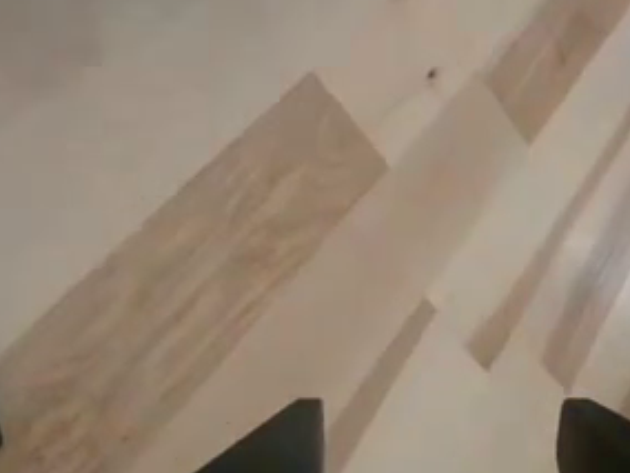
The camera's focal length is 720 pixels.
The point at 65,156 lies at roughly 21 cm from the camera.
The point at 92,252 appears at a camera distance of 21 cm.
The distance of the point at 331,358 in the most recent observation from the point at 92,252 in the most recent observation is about 9 cm.
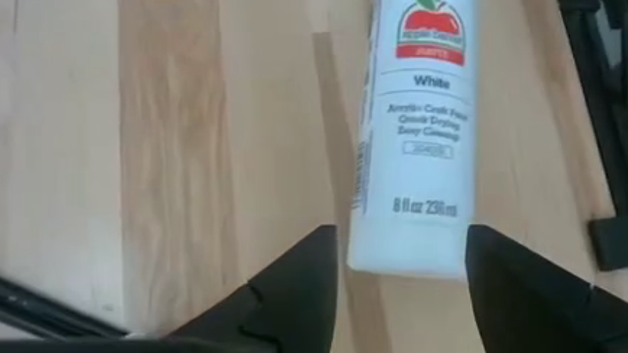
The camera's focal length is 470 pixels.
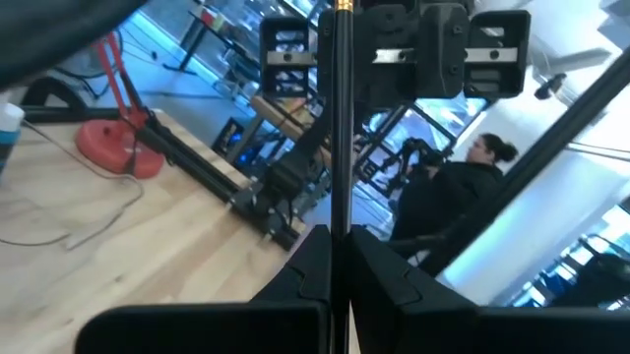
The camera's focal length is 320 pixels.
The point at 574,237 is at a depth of 375 cm.
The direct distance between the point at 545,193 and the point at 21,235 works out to 467 cm.
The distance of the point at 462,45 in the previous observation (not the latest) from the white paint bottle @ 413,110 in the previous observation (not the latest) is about 4 cm.
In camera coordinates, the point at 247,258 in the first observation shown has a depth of 24 cm.
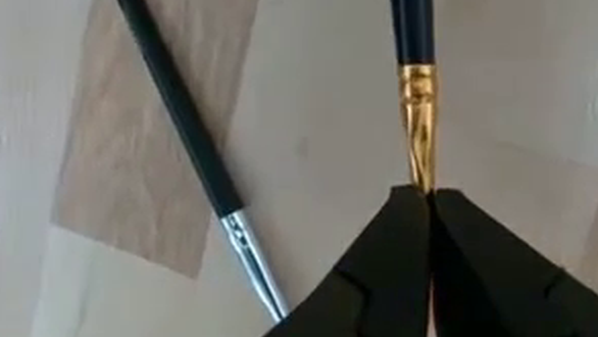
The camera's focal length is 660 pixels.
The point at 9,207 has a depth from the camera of 20 cm.
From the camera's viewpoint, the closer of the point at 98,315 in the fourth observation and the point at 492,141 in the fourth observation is the point at 492,141 in the fourth observation.
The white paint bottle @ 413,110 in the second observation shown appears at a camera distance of 18 cm.
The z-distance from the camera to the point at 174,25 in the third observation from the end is 23 cm.
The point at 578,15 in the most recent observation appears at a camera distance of 13 cm.
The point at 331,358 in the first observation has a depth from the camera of 25 cm.
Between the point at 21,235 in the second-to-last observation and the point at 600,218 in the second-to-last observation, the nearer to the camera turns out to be the point at 21,235 in the second-to-last observation.
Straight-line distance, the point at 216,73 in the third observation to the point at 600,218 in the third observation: 518 cm.
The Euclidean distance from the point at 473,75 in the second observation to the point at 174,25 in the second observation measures 14 cm.
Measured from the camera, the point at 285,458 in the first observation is 8 cm away.
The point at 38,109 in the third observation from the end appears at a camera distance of 22 cm.
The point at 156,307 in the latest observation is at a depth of 18 cm.
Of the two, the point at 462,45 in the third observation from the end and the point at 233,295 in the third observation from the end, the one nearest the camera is the point at 233,295 in the third observation from the end.
